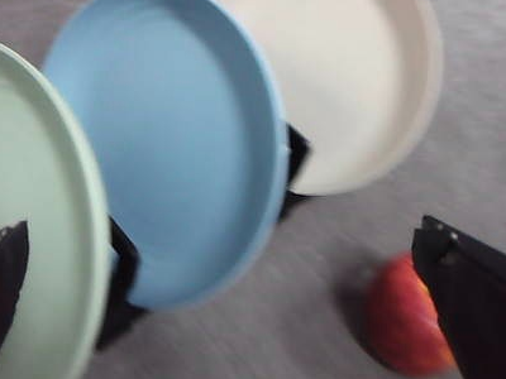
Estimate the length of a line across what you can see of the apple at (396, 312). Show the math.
Actual size ≈ 7.1 cm
Edge pixels: (381, 269), (419, 375)
Size in the image = sqrt((419 - 381)^2 + (375 - 269)^2) = 113 px
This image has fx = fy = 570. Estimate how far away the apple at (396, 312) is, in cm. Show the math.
Depth = focal length * actual size / size in the image = 570 * 7.1 / 113 = 35.8 cm
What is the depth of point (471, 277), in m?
0.110
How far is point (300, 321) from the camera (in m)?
0.422
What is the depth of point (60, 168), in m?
0.299
